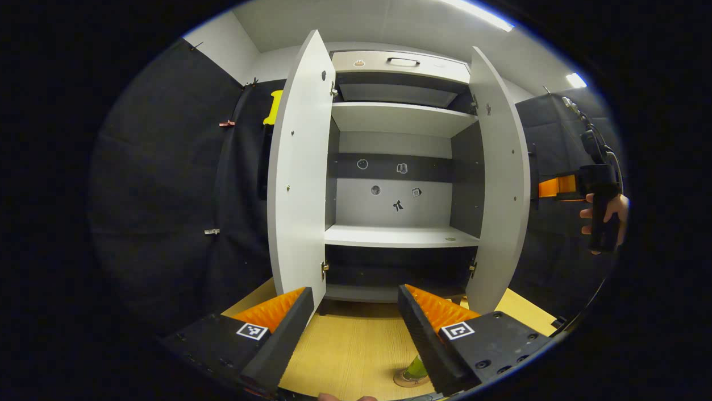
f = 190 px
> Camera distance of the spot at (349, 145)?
About 29.0 inches.
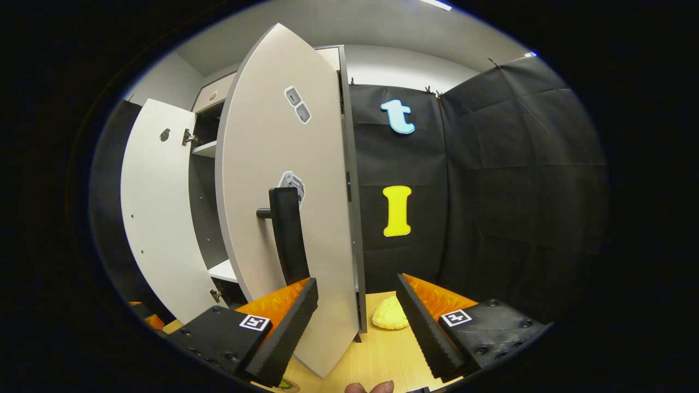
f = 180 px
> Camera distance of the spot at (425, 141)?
About 36.7 inches.
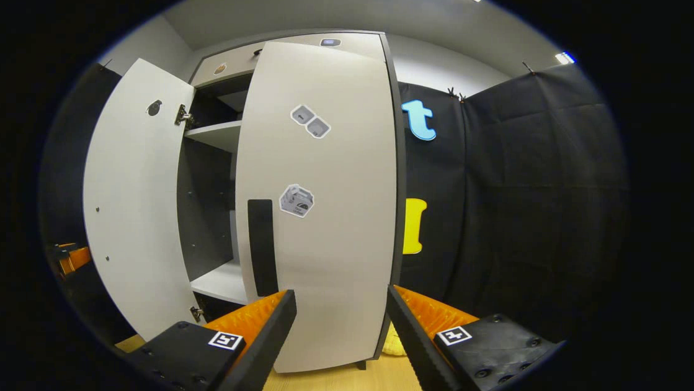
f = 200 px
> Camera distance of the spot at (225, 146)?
About 20.4 inches.
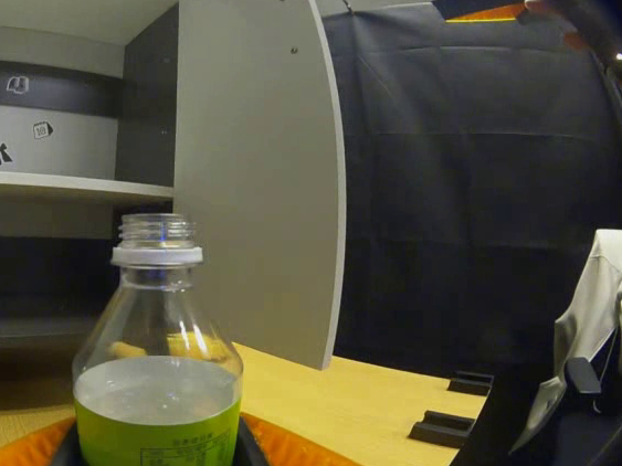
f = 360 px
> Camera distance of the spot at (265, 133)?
About 14.4 inches.
